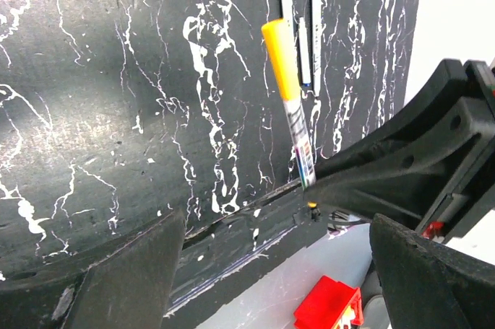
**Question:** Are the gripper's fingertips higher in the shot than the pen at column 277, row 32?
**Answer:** No.

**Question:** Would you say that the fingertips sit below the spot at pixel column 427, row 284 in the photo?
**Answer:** No.

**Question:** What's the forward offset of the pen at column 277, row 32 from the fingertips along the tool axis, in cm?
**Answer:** 6.4 centimetres ahead.

